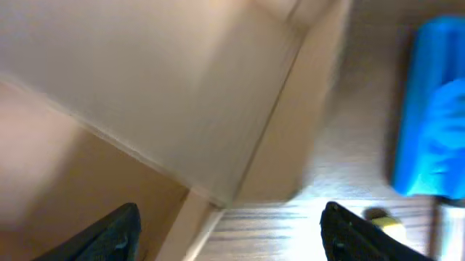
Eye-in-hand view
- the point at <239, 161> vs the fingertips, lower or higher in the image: higher
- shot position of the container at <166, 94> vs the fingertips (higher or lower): higher
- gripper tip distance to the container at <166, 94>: 11.8 cm
